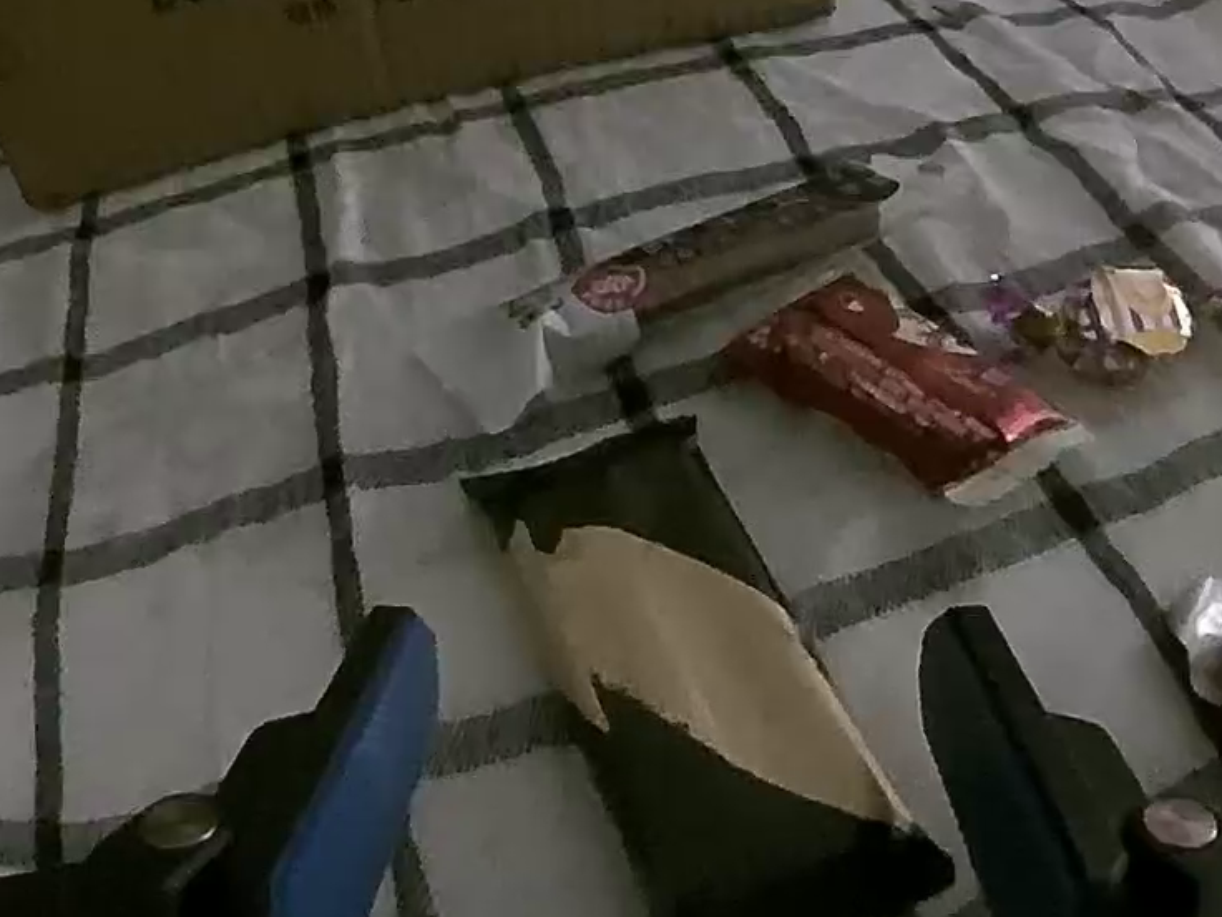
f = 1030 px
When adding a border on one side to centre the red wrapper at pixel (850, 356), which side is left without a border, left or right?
left
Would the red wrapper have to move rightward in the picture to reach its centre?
no
